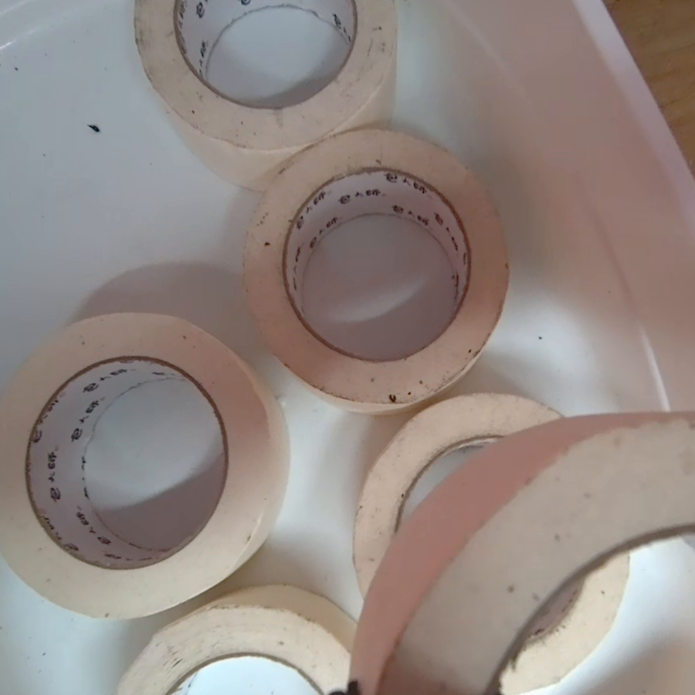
> Camera distance of the art tape roll near (101, 575)?
1) 8.0 in 2) 14.4 in
1
> Planning a pinch grasp on the art tape roll near (101, 575): how wide is it?
1) 4.6 in 2) 1.1 in 3) 2.2 in
1
